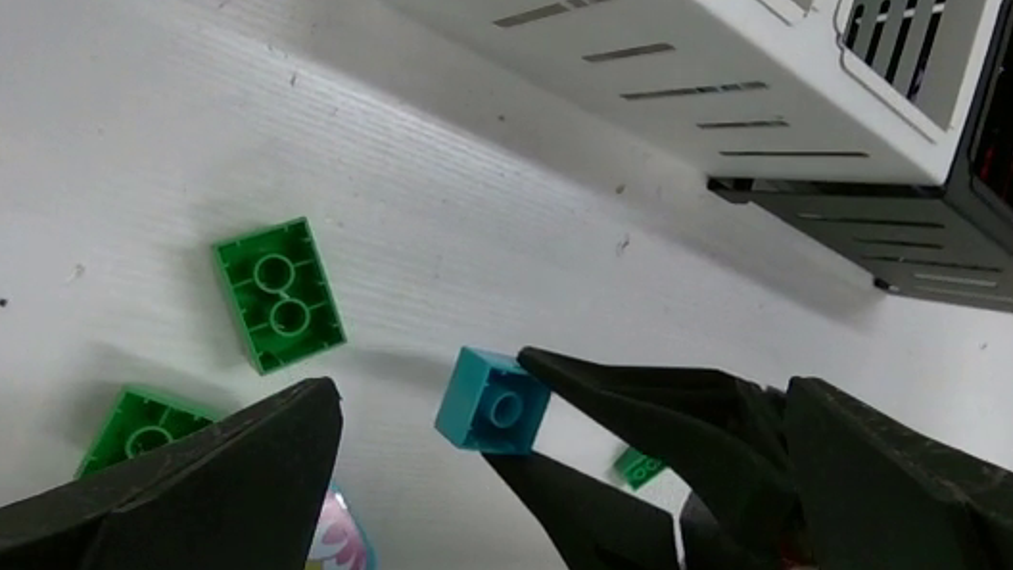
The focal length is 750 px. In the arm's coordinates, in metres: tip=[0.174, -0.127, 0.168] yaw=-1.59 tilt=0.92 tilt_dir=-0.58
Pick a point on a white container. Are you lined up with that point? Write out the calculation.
White container: at (776, 8)
Where the gripper would land if lowered vertically: (337, 310)
Error right in the picture ≈ 0.098 m
Error up in the picture ≈ 0.093 m
Picture right, in the arm's axes = (cos(yaw), sin(yaw)) = (cos(-1.59), sin(-1.59)) = (-0.019, -1.000)
Picture up, in the arm's axes = (-sin(yaw), cos(yaw)) = (1.000, -0.019)
Move = error right × picture right + error up × picture up = 0.098 × (-0.019, -1.000) + 0.093 × (1.000, -0.019) = (0.091, -0.100) m
Goal = tip + move = (0.174, -0.127) + (0.091, -0.100) = (0.265, -0.227) m
Distance to move = √(0.091² + (-0.100)²) = 0.135 m
Lined up (within 0.02 m)? 0.135 ≥ 0.02, so no
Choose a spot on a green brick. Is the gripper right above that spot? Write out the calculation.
Green brick: at (271, 271)
Where the gripper would land if lowered vertically: (337, 310)
Error right in the picture ≈ -0.020 m
Error up in the picture ≈ 0.016 m
Picture right, in the arm's axes = (cos(yaw), sin(yaw)) = (cos(-1.59), sin(-1.59)) = (-0.019, -1.000)
Picture up, in the arm's axes = (-sin(yaw), cos(yaw)) = (1.000, -0.019)
Move = error right × picture right + error up × picture up = -0.020 × (-0.019, -1.000) + 0.016 × (1.000, -0.019) = (0.016, 0.020) m
Goal = tip + move = (0.174, -0.127) + (0.016, 0.020) = (0.190, -0.107) m
Distance to move = √(0.016² + 0.020²) = 0.026 m
Lined up (within 0.02 m)? 0.026 ≥ 0.02, so no
